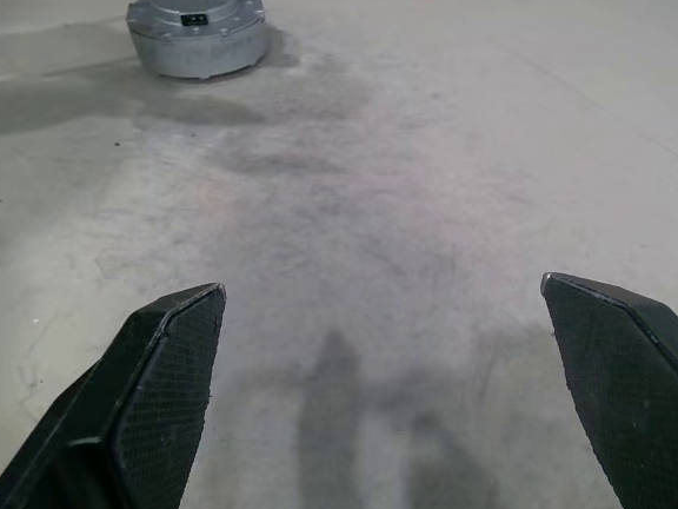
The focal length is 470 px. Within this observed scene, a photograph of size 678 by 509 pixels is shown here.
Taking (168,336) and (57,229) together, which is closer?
(168,336)

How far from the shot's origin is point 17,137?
0.276m

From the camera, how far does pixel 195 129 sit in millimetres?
281

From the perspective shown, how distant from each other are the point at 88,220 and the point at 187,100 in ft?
0.375

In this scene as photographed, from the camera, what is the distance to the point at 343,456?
149 mm

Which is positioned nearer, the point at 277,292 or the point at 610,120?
the point at 277,292

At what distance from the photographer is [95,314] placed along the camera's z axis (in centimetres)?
19.2

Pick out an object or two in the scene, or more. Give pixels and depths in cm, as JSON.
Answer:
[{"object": "motor housing", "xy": [195, 27], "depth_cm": 29.8}]

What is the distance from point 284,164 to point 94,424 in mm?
209

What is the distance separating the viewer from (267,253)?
0.210 meters

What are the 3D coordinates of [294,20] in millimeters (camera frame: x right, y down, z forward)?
(-37, -197, 392)

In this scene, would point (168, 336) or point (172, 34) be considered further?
point (172, 34)

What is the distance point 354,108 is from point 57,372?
215 mm

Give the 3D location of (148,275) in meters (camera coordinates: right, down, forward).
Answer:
(-0.084, 0.009, 0.205)

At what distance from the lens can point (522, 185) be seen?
9.37 inches

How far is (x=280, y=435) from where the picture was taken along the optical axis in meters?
0.155

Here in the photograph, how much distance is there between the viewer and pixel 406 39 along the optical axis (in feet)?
1.194

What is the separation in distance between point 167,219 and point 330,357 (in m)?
0.112
